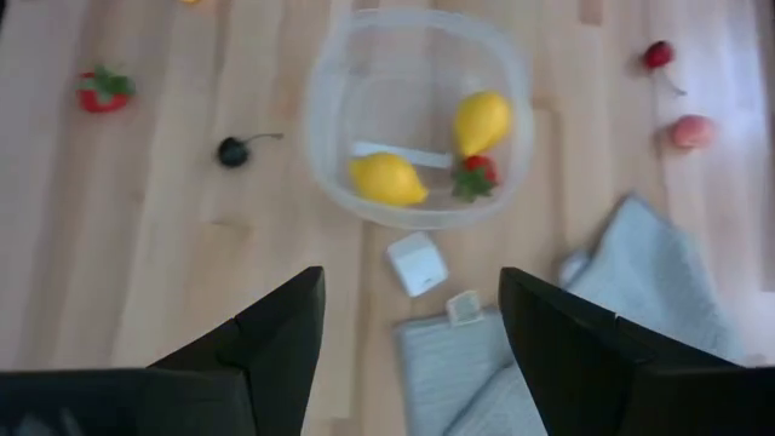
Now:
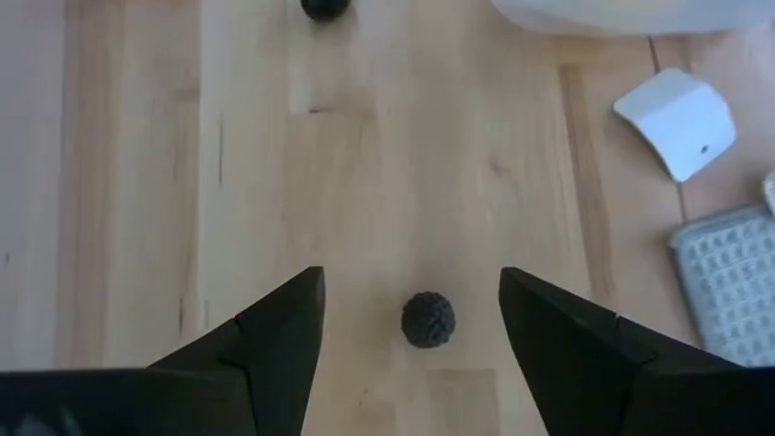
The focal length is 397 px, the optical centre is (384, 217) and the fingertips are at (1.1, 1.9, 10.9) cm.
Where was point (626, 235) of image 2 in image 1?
[379, 323]
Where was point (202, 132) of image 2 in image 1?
[142, 224]
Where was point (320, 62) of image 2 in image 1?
[224, 193]
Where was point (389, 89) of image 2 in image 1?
[263, 218]
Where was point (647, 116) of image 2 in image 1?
[401, 257]
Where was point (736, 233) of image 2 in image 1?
[436, 328]
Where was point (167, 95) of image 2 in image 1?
[123, 194]
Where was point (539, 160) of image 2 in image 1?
[341, 275]
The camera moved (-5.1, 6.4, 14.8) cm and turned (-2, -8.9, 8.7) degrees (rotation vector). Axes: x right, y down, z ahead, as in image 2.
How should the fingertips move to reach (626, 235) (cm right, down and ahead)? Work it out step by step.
Match in image 1: (379, 323)
Lens distortion: small
With the camera's turn undone = (379, 323) rotated by (2, 8.9, -8.7) degrees = (456, 304)
Shift in x = 456 - 626 = -170 px
Pixels from centre = 456 - 384 = 72 px
Depth = (focal length * move right - pixels from centre * move ahead) / shift = (397 * (-5.1) - 72 * 14.8) / (-170) = (-2024.7 - 1065.6) / (-170) = -3090.3 / (-170) = 18.2 cm
Right of the camera = (x - centre x) * depth / focal length = (626 - 384) * 18.2 / 397 = 11.1 cm
Down from the camera = (y - centre y) * depth / focal length = (235 - 217) * 18.2 / 397 = 0.8 cm
From the fingertips = (right, down, depth) - fingertips = (11.1, 0.8, 18.2) - (1.1, 1.9, 10.9) = (10.0, -1.1, 7.3) cm
If I closed now, would that point be between the fingertips? no
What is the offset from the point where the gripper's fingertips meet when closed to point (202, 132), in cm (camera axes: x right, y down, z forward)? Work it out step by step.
Match in image 1: (142, 224)
Lens distortion: small
With the camera's turn undone = (142, 224) rotated by (2, 8.9, -8.7) degrees = (222, 239)
Shift in y = 239 - 132 = 107 px
Pixels from centre = 239 - 217 = 22 px
Depth = (focal length * move down - pixels from centre * move ahead) / shift = (397 * 6.4 - 22 * 14.8) / 107 = (2540.8 - 325.6) / 107 = 2215.2 / 107 = 20.7 cm
Right of the camera = (x - centre x) * depth / focal length = (202 - 384) * 20.7 / 397 = -9.5 cm
Down from the camera = (y - centre y) * depth / focal length = (132 - 217) * 20.7 / 397 = -4.4 cm
From the fingertips = (right, down, depth) - fingertips = (-9.5, -4.4, 20.7) - (1.1, 1.9, 10.9) = (-10.6, -6.3, 9.8) cm
If I closed now, would that point be between the fingertips? no
